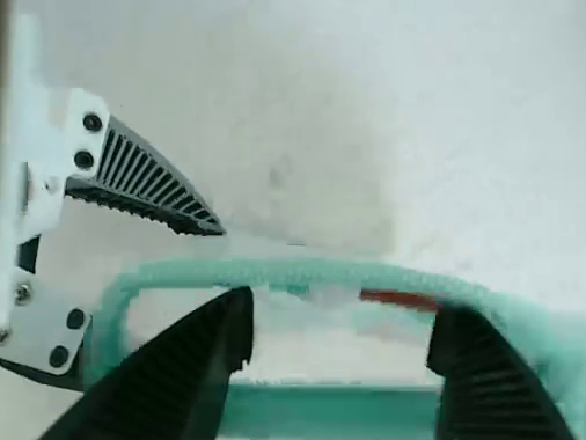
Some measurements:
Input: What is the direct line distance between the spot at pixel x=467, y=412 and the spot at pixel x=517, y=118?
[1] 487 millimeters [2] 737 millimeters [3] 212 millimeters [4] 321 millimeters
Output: 4
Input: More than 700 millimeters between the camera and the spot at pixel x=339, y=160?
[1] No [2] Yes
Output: 1
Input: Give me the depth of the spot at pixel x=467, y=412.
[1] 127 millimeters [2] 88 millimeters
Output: 2
